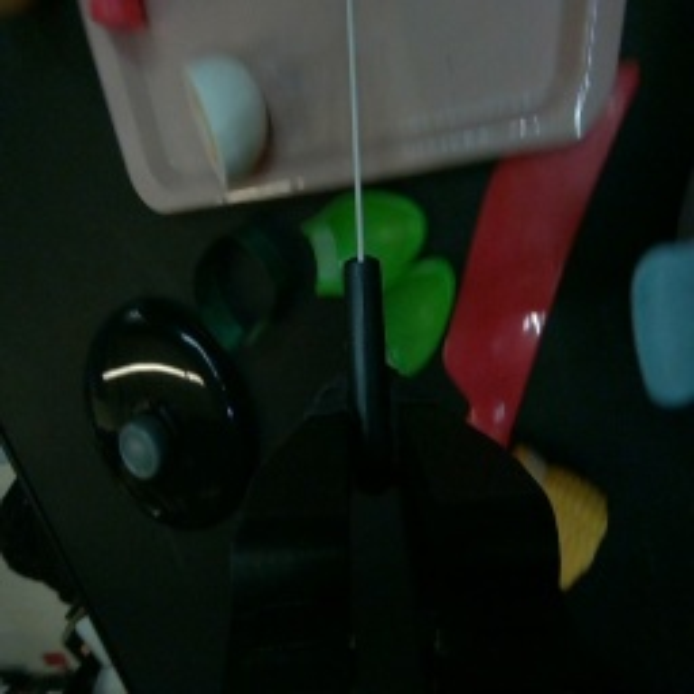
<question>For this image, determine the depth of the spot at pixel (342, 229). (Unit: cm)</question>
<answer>19.4</answer>
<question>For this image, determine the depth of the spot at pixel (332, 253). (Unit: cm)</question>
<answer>19.7</answer>
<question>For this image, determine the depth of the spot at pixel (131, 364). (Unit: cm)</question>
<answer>24.5</answer>
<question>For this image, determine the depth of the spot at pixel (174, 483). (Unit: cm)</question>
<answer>25.7</answer>
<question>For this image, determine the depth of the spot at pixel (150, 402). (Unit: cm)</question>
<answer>24.5</answer>
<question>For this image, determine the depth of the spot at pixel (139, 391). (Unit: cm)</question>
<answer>24.6</answer>
